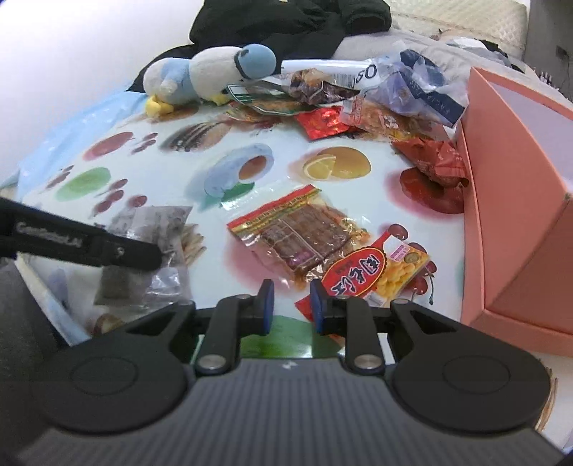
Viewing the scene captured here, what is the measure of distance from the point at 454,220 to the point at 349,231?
4.31 inches

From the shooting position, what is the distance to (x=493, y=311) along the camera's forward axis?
0.12m

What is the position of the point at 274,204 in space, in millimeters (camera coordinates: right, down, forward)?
(-15, -17, 245)

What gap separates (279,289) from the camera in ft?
0.59

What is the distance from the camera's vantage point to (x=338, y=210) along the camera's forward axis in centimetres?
23.6

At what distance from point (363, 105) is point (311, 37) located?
363mm

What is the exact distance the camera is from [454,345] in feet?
0.18

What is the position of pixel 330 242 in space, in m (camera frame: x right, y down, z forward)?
(0.031, 0.016, 0.209)

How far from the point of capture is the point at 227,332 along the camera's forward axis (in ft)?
0.23

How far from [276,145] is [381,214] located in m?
0.16

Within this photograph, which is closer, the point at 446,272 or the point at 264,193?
the point at 446,272

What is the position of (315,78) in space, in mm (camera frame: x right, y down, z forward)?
(36, -207, 342)

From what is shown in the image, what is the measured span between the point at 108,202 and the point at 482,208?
37.7 centimetres

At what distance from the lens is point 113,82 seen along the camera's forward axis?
101.6cm

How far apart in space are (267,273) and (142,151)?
29.7cm

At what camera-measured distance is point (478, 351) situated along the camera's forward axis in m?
0.05

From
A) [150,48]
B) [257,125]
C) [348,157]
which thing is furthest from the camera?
[150,48]

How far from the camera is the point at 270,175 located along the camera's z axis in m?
0.28

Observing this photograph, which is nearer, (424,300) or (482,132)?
(424,300)

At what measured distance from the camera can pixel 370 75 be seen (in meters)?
0.39

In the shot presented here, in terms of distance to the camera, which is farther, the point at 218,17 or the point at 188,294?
the point at 218,17

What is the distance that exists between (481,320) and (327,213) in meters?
0.15

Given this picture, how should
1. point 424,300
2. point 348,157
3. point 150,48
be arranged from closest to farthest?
point 424,300
point 348,157
point 150,48
